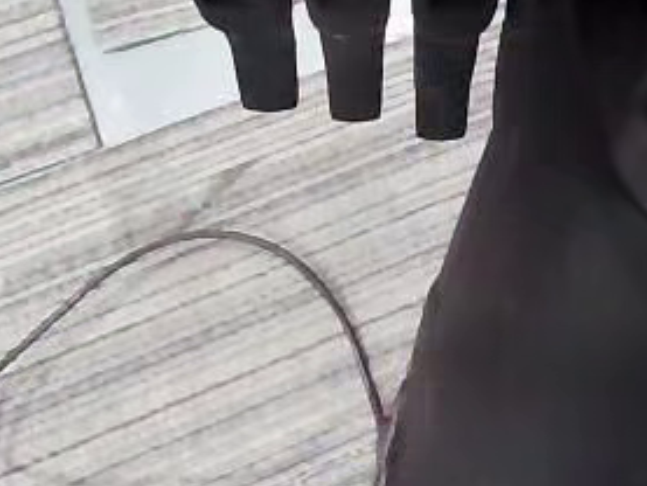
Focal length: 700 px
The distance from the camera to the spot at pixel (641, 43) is 6cm.
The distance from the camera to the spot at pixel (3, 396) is 62cm.
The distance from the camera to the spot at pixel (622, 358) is 7cm.
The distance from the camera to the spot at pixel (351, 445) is 59cm.
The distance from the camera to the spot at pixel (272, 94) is 15cm.
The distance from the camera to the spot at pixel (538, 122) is 7cm.
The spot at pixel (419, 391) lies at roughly 10cm from the camera.
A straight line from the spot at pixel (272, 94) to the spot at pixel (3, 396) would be 55cm long.
